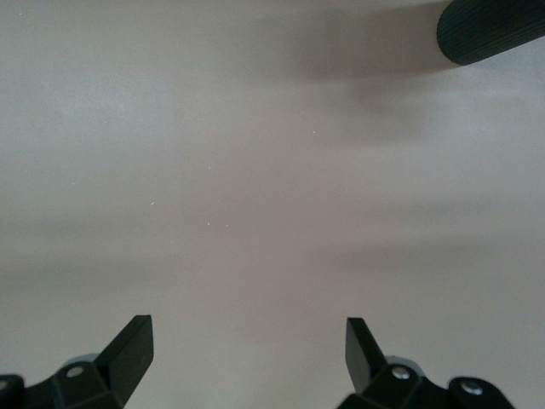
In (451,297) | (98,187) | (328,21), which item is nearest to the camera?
(328,21)

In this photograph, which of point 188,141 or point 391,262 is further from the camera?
point 391,262

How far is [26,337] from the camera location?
0.579 meters

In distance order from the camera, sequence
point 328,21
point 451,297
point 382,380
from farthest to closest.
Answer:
point 451,297
point 328,21
point 382,380

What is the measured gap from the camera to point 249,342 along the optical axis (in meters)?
0.582

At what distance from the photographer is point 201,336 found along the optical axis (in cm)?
58.0

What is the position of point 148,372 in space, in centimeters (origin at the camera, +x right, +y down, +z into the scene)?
(-22.9, 30.3, 59.3)

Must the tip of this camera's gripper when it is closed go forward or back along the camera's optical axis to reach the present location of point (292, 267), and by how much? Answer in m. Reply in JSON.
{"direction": "forward", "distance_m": 0.392}

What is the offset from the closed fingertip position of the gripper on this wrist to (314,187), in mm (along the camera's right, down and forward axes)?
(75, -89, 368)

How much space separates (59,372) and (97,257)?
1.645 feet

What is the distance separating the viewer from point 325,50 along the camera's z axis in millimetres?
494

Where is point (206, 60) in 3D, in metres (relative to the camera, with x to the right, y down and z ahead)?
(-0.103, -0.220, 0.496)

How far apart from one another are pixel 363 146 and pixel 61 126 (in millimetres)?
475

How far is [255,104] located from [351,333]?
43.0cm

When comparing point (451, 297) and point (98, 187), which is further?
point (451, 297)

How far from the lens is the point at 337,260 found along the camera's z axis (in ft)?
1.817

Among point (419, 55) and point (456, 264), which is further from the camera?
point (456, 264)

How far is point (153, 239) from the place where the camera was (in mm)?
547

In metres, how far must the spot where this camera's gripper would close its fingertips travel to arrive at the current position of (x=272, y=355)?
0.472

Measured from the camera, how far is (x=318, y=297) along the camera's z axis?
566 mm

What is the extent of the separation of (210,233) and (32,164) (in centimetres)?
30.4

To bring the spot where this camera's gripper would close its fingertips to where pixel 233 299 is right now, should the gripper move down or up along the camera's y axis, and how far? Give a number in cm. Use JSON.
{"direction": "down", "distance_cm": 10.1}

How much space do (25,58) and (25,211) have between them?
0.785 feet

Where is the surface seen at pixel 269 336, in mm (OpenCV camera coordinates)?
(-9, 230, 580)

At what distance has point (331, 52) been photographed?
49.5 centimetres

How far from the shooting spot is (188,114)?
0.511 meters

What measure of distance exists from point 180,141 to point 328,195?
0.249m
